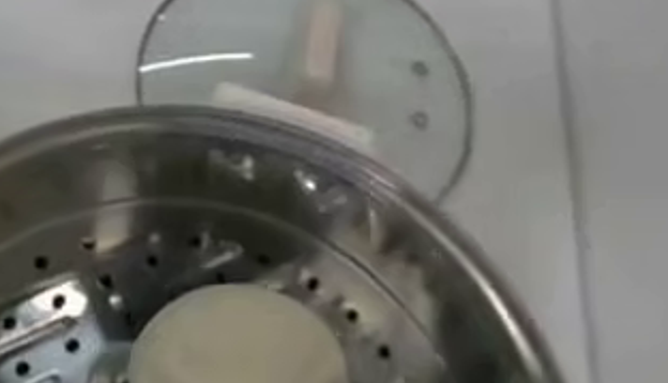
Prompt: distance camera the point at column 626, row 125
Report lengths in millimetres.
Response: 571 mm

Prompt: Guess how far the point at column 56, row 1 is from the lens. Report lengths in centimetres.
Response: 58.2 cm

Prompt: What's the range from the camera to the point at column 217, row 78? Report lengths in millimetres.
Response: 569 mm

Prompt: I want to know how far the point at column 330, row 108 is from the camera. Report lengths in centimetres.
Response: 57.3 cm

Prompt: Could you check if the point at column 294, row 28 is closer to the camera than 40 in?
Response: yes

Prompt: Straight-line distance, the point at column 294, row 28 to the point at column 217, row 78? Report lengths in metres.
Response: 0.088 m

